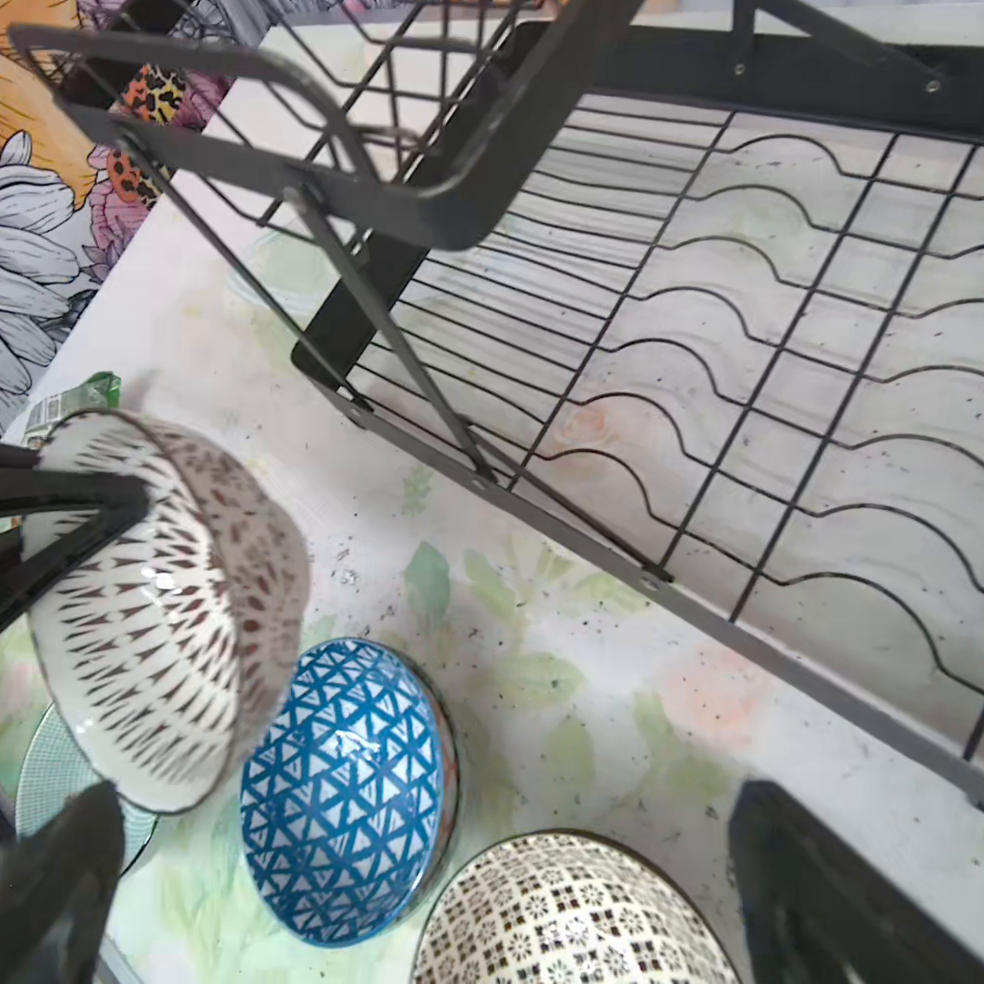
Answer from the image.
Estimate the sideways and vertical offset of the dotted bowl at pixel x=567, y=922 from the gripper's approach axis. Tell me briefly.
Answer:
You'd move 0.06 metres to the right and 0.19 metres down.
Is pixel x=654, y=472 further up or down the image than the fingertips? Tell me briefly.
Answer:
Pixel x=654, y=472 is further up in the image.
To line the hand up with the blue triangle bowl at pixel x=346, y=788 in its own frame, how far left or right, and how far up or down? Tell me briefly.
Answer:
Shift 0.04 metres to the left and 0.20 metres down.
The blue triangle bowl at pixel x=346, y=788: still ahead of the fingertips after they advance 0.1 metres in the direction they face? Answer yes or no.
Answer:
yes
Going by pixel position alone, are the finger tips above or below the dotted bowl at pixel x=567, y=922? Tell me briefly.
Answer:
In the picture, the finger tips are above the dotted bowl at pixel x=567, y=922.
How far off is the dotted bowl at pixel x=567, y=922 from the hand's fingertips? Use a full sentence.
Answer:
Right now, the dotted bowl at pixel x=567, y=922 is 0.21 metres from the gripper tips.
